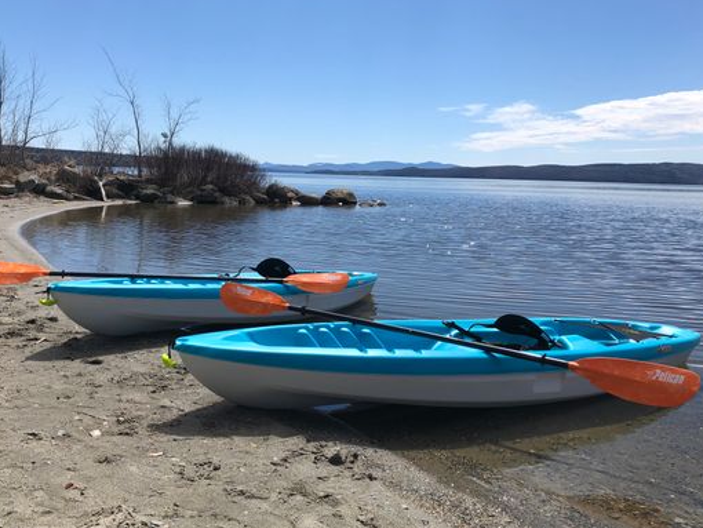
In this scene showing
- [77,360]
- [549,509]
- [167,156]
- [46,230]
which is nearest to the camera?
[549,509]

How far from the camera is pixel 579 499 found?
419 cm

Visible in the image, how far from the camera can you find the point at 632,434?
213 inches

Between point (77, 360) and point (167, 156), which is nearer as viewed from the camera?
point (77, 360)

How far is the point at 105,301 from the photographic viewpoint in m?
6.78

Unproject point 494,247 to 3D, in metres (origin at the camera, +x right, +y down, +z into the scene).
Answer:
(4.21, -0.49, 19.01)

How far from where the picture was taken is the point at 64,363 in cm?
592

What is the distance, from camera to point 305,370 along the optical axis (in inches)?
189

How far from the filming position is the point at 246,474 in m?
3.81

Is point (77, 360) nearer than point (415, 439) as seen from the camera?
No

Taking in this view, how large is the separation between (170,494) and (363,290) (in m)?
6.55

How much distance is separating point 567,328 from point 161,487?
16.5 feet

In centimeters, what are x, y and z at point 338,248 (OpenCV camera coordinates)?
(-38, -44, 1849)

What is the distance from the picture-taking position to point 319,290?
7.79 meters

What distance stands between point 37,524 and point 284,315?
5.25m

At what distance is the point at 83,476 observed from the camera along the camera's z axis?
3.55 meters

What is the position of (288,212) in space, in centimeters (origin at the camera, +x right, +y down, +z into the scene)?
(-315, -255, 3210)

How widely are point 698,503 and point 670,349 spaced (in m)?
2.77

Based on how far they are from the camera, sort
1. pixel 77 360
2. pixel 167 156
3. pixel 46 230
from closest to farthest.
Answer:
pixel 77 360, pixel 46 230, pixel 167 156

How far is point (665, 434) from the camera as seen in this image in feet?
17.9

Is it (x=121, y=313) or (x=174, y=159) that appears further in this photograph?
(x=174, y=159)

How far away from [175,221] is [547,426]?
2074cm

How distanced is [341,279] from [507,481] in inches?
153
